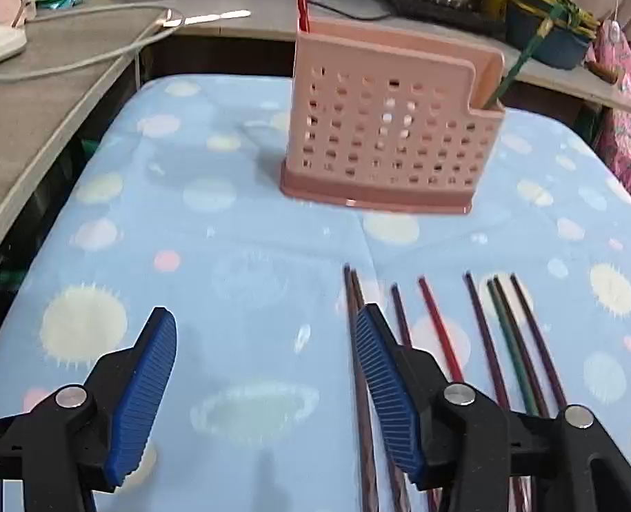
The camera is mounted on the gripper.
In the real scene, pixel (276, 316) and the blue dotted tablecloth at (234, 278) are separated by 43 mm, point to point.
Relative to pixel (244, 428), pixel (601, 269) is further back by 134 mm.
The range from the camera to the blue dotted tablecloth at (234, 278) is 299 mm.
